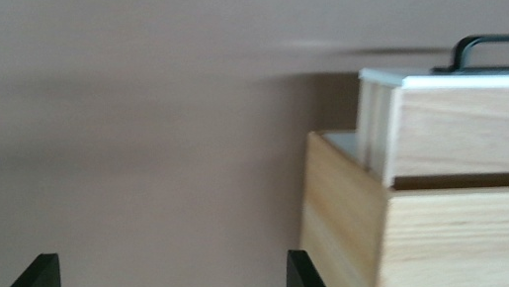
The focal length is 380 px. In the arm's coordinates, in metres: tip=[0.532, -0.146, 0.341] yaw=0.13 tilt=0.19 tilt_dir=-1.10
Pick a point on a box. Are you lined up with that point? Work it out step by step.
Box: pixel (426, 124)
Going straight down, the gripper lands at: (174, 92)
Gap right in the picture ≈ 0.236 m
Gap up in the picture ≈ -0.004 m
Picture right, in the arm's axes = (cos(yaw), sin(yaw)) = (cos(0.13), sin(0.13)) = (0.992, 0.130)
Picture up, in the arm's axes = (-sin(yaw), cos(yaw)) = (-0.130, 0.992)
Move = gap right · picture right + gap up · picture up = 0.236 · (0.992, 0.130) + (-0.004) · (-0.130, 0.992) = (0.235, 0.027) m
Target = tip + move = (0.532, -0.146) + (0.235, 0.027) = (0.767, -0.119) m
Distance to move = √(0.235² + 0.027²) = 0.237 m
Lined up (within 0.02 m)? 0.237 ≥ 0.02, so no
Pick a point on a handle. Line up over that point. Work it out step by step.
Handle: pixel (459, 65)
Going straight down, the gripper lands at: (174, 92)
Gap right in the picture ≈ 0.278 m
Gap up in the picture ≈ 0.046 m
Picture right, in the arm's axes = (cos(yaw), sin(yaw)) = (cos(0.13), sin(0.13)) = (0.992, 0.130)
Picture up, in the arm's axes = (-sin(yaw), cos(yaw)) = (-0.130, 0.992)
Move = gap right · picture right + gap up · picture up = 0.278 · (0.992, 0.130) + 0.046 · (-0.130, 0.992) = (0.270, 0.082) m
Target = tip + move = (0.532, -0.146) + (0.270, 0.082) = (0.802, -0.064) m
Distance to move = √(0.270² + 0.082²) = 0.282 m
Lined up before the move (within 0.02 m)? 0.282 ≥ 0.02, so no
